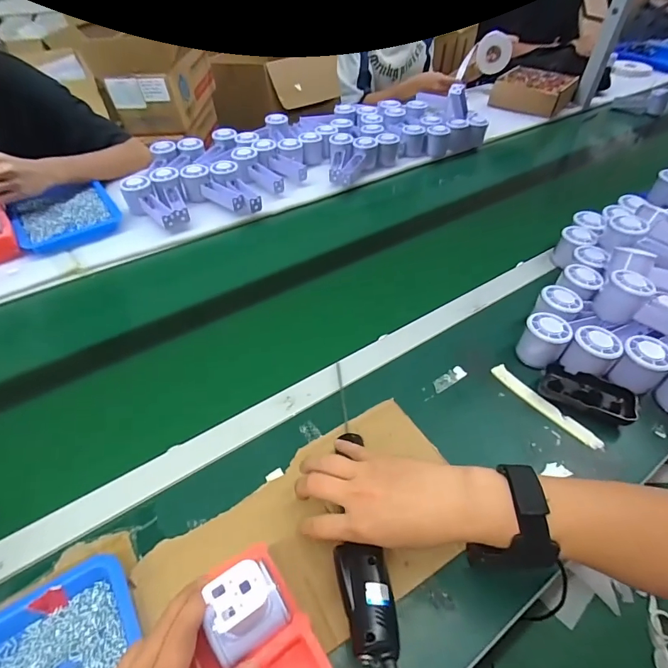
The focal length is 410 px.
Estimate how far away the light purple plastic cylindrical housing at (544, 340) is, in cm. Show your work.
Edge pixels: (554, 314), (532, 368)
Actual size: about 8.0 cm
Size in the image = sqrt((554 - 532)^2 + (368 - 314)^2) = 58 px
Depth = focal length * actual size / size in the image = 410 * 8.0 / 58 = 56.6 cm
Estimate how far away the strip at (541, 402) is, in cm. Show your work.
Edge pixels: (493, 367), (601, 450)
Actual size: about 17.7 cm
Size in the image = sqrt((601 - 493)^2 + (450 - 367)^2) = 136 px
Depth = focal length * actual size / size in the image = 410 * 17.7 / 136 = 53.4 cm
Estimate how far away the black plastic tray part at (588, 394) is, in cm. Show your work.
Edge pixels: (539, 379), (638, 411)
Actual size: about 13.2 cm
Size in the image = sqrt((638 - 539)^2 + (411 - 379)^2) = 104 px
Depth = focal length * actual size / size in the image = 410 * 13.2 / 104 = 52.0 cm
